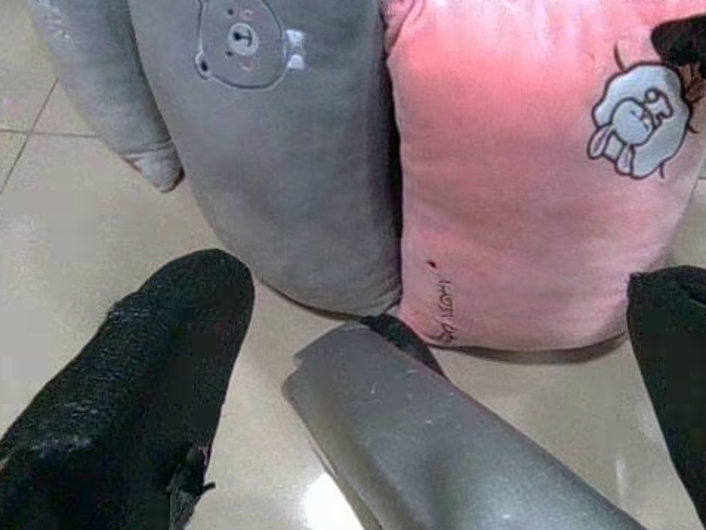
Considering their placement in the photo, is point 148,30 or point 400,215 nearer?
point 148,30

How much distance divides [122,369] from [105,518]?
0.048ft

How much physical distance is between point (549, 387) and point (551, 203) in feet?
0.85

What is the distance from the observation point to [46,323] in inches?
29.29

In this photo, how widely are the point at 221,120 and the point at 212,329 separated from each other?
40.7 cm

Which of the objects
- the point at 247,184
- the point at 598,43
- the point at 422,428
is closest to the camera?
the point at 422,428

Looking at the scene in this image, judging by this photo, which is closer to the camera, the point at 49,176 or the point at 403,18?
the point at 403,18

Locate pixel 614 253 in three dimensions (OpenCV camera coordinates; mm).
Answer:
(213, -9, 480)

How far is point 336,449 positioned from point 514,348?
35.4cm

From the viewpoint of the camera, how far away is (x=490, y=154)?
1.412ft

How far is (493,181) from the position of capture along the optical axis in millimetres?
444

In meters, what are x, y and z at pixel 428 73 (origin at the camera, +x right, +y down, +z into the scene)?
(0.053, -0.132, 0.412)

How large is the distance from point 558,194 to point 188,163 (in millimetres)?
320

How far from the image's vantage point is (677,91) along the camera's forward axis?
391 millimetres

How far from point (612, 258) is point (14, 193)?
75.5 centimetres

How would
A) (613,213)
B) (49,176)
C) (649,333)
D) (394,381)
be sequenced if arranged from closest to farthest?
(649,333) < (394,381) < (613,213) < (49,176)

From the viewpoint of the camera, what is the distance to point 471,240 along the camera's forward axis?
1.612 ft

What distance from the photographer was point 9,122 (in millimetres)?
888

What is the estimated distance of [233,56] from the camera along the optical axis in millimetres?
430

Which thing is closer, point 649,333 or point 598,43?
point 649,333

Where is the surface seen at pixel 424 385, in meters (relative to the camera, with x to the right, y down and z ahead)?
(0.032, 0.054, 0.272)

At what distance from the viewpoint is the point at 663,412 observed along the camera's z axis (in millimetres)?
90

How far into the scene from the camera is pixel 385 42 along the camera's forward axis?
16.50 inches
